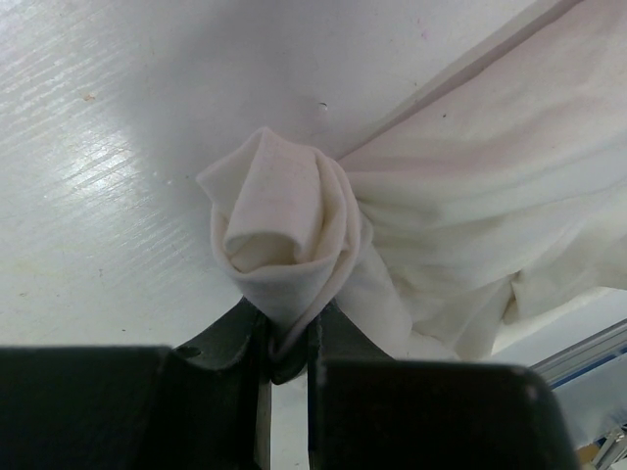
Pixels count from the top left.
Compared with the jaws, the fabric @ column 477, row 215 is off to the right.
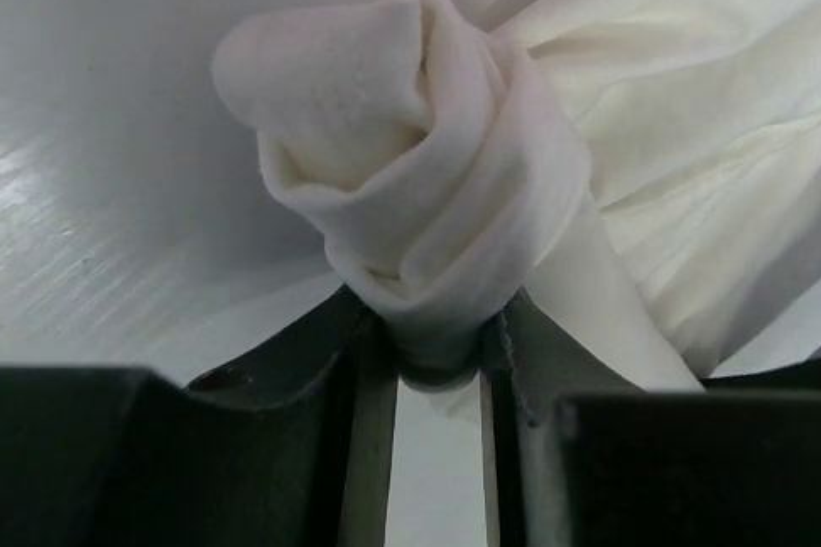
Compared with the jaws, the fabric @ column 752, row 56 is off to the right.
